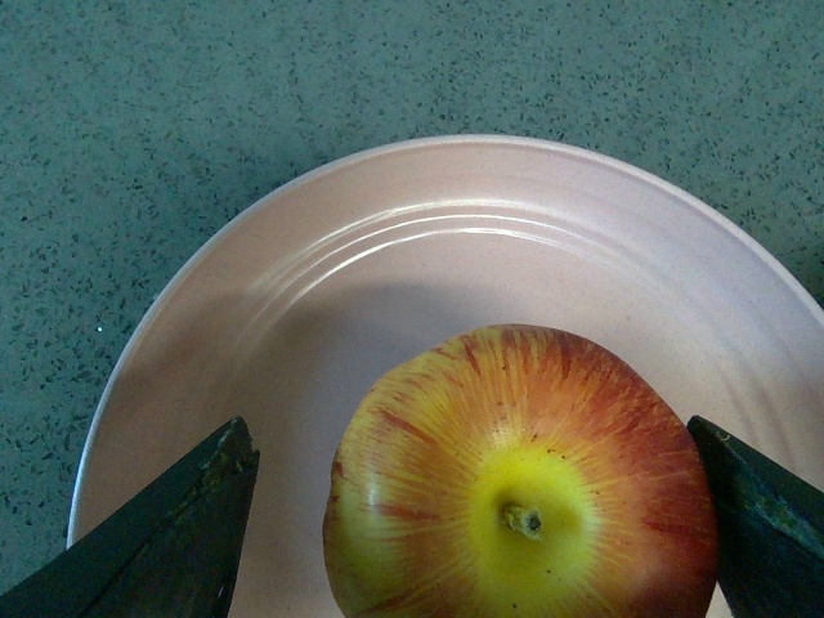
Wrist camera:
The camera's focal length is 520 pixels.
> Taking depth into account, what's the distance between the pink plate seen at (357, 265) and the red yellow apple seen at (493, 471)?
~3.6 inches
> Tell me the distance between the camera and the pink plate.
~6.2 inches
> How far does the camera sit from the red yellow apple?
~3.2 inches
